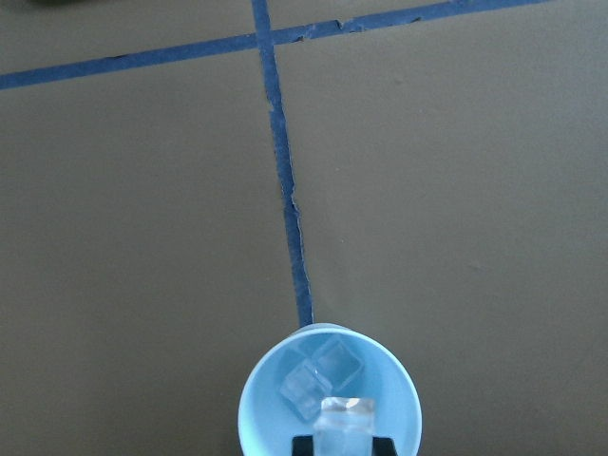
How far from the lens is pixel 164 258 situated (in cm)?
27.5

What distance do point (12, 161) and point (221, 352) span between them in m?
0.181

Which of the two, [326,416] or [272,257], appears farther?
[272,257]

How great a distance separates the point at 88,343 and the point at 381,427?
7.19 inches

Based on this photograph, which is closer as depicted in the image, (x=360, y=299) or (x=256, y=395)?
(x=256, y=395)

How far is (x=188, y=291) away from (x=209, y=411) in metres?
0.075

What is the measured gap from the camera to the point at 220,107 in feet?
0.915

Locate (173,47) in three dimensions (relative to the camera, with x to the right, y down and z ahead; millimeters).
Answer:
(-85, -115, 282)

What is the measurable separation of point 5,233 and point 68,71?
4.36 inches

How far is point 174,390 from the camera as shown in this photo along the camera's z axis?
27.0 centimetres

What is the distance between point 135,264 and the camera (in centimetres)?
27.5

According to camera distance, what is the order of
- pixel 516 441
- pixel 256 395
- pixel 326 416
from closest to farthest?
1. pixel 326 416
2. pixel 256 395
3. pixel 516 441

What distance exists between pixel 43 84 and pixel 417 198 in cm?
25.0

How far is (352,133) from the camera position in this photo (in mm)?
276

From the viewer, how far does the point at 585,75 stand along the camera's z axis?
275 mm

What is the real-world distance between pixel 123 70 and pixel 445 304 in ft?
0.822

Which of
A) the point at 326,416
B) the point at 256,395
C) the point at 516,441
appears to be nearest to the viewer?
the point at 326,416

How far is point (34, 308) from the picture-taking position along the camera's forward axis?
0.274m

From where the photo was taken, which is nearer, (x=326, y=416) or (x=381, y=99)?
(x=326, y=416)

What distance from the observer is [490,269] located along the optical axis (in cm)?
27.0

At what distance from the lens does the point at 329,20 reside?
280mm

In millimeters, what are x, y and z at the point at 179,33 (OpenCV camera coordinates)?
(-81, -124, 282)

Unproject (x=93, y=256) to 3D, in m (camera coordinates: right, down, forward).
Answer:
(-0.133, 0.019, 0.276)
